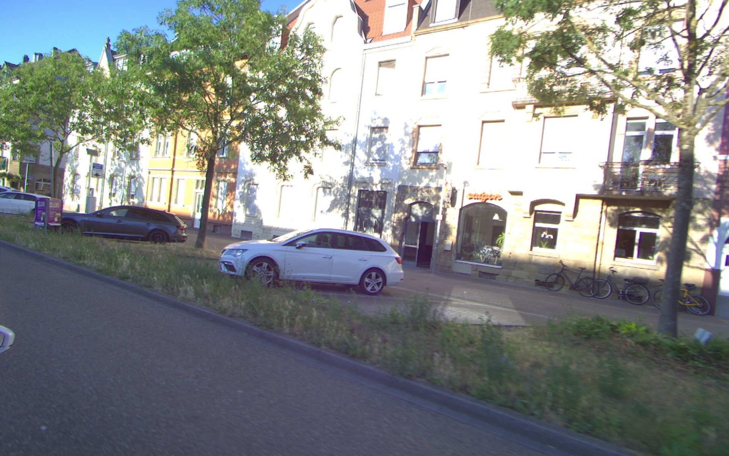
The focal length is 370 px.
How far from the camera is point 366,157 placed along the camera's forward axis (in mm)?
19887

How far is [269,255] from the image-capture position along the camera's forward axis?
8.08m

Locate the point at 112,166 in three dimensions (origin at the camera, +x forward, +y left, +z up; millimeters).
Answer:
(34050, 23038, 6275)

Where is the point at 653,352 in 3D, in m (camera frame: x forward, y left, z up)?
(5.71, -4.38, -1.68)

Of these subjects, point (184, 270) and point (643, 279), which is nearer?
point (184, 270)

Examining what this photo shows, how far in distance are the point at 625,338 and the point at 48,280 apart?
10.3 meters

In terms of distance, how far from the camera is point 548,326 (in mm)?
7182

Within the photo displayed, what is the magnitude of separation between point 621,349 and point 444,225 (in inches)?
467

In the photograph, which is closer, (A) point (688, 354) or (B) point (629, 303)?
(A) point (688, 354)

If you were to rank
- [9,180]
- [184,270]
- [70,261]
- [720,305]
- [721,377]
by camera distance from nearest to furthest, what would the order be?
1. [721,377]
2. [184,270]
3. [70,261]
4. [720,305]
5. [9,180]

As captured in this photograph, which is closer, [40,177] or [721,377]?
[721,377]

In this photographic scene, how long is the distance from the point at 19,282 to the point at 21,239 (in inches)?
216

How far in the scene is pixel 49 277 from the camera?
7.11 m

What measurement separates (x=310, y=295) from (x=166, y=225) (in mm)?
10179

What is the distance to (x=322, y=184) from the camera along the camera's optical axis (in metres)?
21.1

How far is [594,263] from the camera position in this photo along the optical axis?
14.2 m

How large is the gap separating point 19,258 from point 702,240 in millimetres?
20013

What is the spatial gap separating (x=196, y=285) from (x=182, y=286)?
23 cm

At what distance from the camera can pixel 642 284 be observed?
13448mm

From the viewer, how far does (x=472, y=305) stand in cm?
961

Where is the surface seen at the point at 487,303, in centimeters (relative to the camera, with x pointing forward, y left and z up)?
(1032, -335, -174)

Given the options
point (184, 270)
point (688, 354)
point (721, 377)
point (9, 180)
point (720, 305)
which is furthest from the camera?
point (9, 180)

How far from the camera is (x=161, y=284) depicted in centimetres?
674
